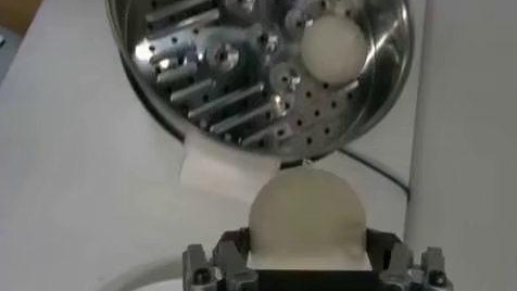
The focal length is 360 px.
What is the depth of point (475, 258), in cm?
42.0
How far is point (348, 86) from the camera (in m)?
0.41
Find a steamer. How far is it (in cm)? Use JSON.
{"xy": [200, 71], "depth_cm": 37.1}
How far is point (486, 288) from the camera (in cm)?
39.4
